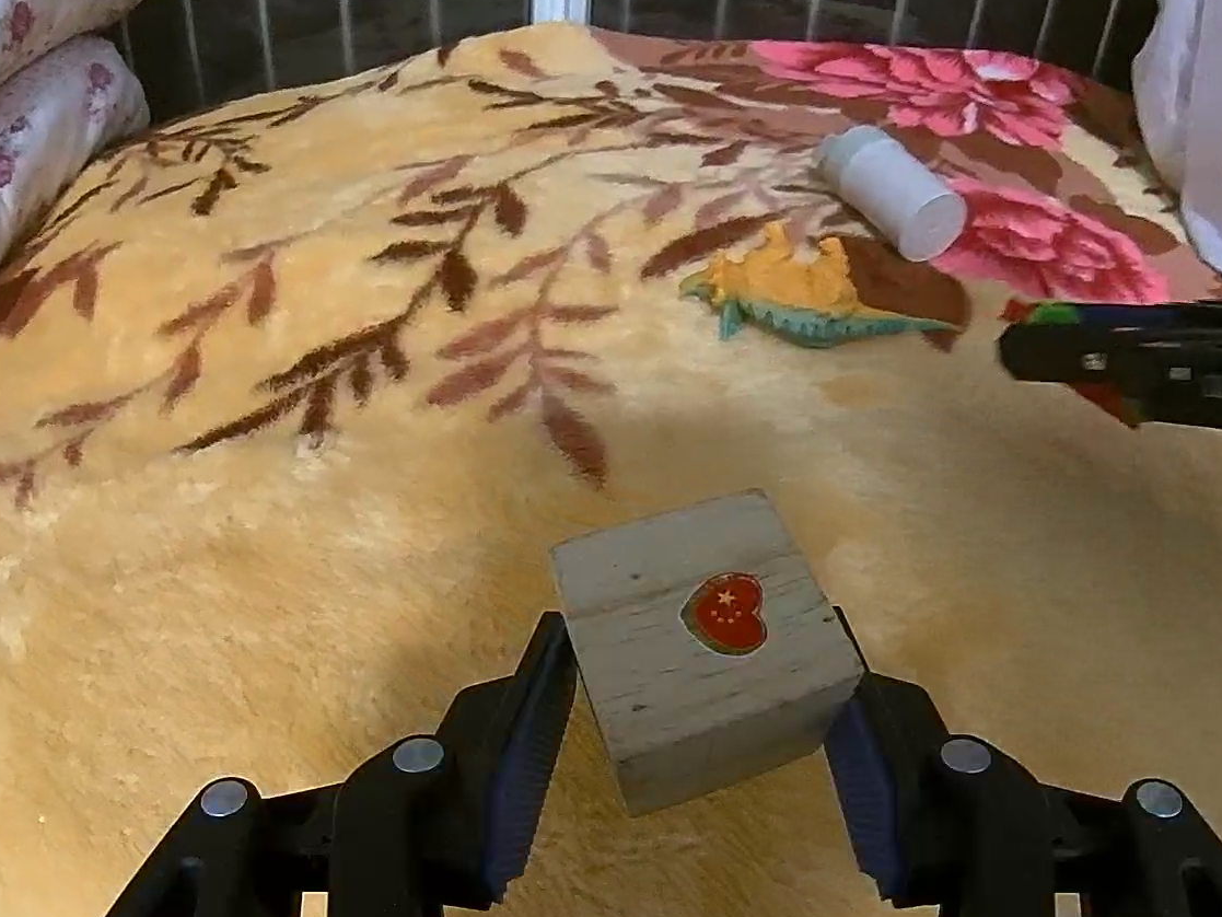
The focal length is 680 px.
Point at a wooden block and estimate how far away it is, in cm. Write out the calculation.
Location: (708, 650)
Edges: (583, 687), (826, 601)
Apparent span = sqrt((826 - 583)^2 + (687 - 601)^2) = 258 px
Physical span ≈ 3.6 cm
Distance = focal length * physical span / apparent span = 680 * 3.6 / 258 = 9.5 cm
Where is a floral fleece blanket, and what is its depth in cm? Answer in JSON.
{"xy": [254, 437], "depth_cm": 20.4}
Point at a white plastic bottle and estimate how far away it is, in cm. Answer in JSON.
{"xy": [894, 190], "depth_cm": 32.5}
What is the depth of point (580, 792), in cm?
13.0
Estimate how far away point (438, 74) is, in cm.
47.8
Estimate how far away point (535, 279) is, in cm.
29.3
